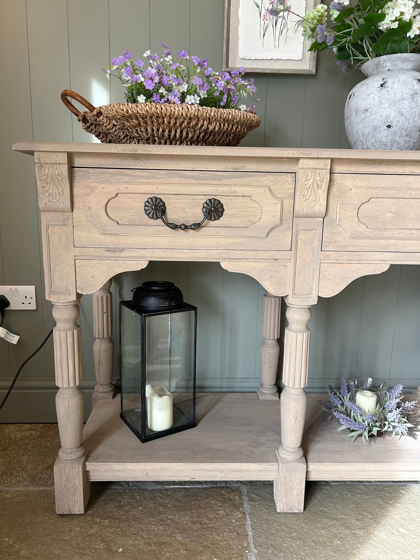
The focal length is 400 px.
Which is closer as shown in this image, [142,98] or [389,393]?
[142,98]

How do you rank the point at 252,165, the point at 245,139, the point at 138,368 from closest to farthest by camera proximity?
the point at 252,165, the point at 138,368, the point at 245,139

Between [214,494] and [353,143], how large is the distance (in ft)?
3.22

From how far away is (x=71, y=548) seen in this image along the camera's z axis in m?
0.89

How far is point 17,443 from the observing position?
130 centimetres

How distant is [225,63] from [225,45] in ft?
0.18

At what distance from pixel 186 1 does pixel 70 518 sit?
1481mm

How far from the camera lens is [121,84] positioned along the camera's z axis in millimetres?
1277

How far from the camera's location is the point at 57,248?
2.89 feet

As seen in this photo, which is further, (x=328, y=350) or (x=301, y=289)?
(x=328, y=350)

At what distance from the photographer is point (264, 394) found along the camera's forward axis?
4.50 feet

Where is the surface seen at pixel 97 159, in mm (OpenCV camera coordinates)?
(-241, -259, 867)

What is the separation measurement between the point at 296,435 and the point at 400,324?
0.73 m

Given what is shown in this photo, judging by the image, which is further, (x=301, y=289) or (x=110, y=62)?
(x=110, y=62)

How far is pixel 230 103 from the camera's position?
3.29 feet

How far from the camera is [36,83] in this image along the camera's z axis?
127 centimetres

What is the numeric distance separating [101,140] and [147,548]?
0.97 m

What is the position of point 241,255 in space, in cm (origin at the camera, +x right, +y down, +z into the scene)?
(7, -6, 92)

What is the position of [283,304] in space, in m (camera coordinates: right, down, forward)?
(0.27, 0.09, 1.49)

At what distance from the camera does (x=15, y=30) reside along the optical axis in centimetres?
124

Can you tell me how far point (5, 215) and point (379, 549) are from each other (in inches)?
55.0

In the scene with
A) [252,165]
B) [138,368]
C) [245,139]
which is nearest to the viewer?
[252,165]

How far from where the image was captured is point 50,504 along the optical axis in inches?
40.1
